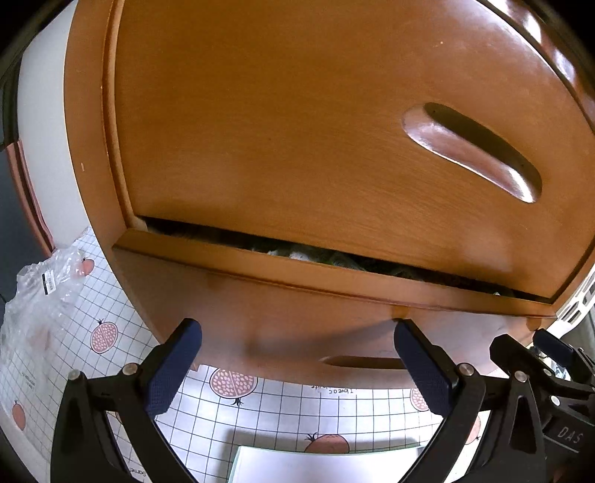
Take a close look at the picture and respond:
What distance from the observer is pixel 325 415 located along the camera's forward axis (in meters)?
0.280

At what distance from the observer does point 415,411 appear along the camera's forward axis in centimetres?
28.5

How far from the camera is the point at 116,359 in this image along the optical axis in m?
0.267

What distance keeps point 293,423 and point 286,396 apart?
45 millimetres

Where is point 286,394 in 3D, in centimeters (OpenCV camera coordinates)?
(-1.4, 21.0, 29.9)

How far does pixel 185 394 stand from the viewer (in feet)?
0.869

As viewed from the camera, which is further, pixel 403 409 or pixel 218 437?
pixel 403 409

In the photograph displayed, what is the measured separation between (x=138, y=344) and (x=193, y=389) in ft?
0.420

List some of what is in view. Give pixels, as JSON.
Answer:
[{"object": "white flat tray", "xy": [327, 464]}, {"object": "carved handle", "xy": [472, 149]}]

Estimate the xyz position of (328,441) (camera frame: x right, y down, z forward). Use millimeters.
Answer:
(48, 271, 247)

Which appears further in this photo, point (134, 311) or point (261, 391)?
point (134, 311)

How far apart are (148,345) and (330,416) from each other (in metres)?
0.317

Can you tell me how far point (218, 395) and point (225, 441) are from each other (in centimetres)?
7.3

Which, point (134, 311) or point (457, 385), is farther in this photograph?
point (134, 311)

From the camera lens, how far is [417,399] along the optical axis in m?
0.303

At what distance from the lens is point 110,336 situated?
0.960 ft

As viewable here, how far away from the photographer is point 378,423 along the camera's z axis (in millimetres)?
271

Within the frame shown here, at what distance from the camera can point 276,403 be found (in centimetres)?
28.5
